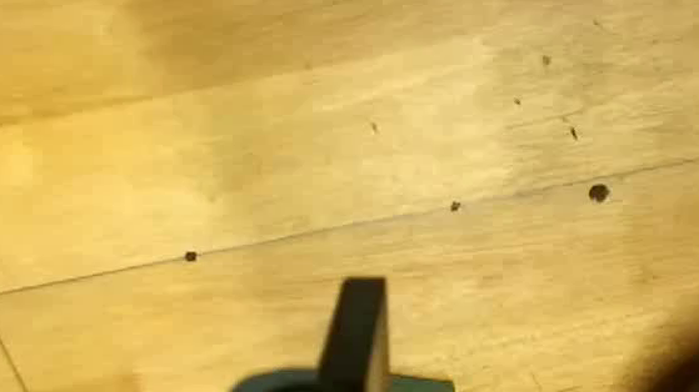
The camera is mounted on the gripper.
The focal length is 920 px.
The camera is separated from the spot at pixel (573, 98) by 440 mm.
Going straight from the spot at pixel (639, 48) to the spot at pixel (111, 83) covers 248 mm.
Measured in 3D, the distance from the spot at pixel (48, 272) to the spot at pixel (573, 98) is 277 mm.
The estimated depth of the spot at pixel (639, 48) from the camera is 431 mm.
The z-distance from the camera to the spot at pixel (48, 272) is 486 mm.
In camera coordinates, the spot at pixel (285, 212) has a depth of 467 mm.
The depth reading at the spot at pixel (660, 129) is 443 mm.
